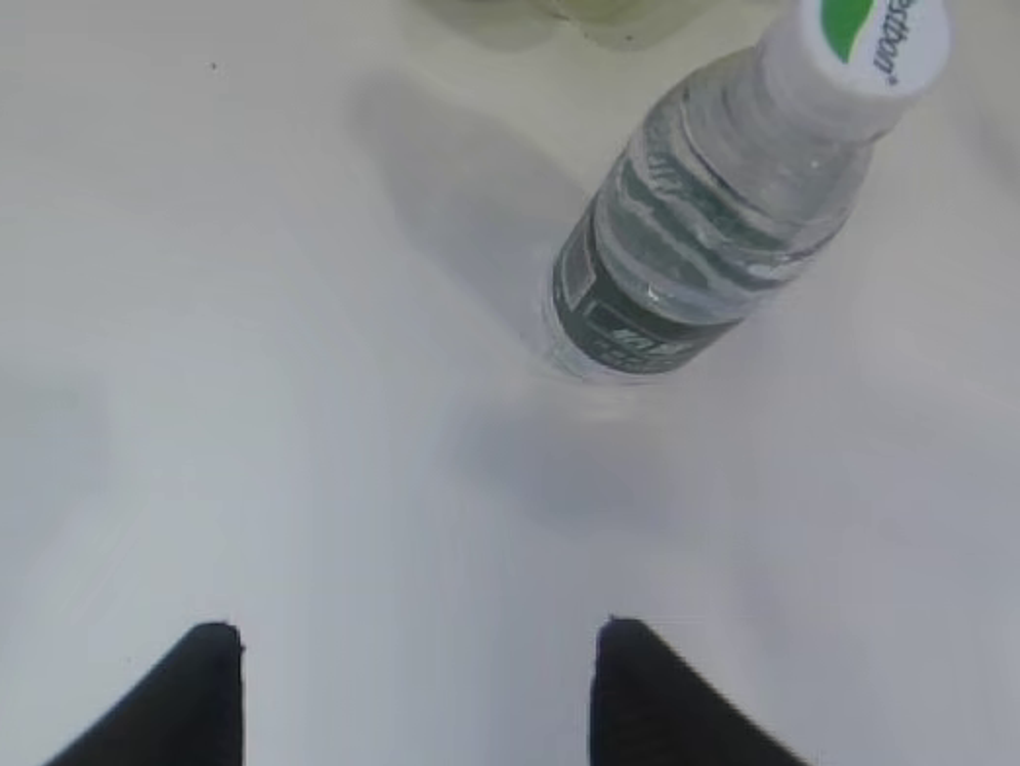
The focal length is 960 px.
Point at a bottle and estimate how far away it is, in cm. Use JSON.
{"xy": [694, 235], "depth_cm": 24.1}
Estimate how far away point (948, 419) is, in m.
0.36
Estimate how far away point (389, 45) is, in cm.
37.0
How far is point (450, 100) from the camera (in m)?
0.37
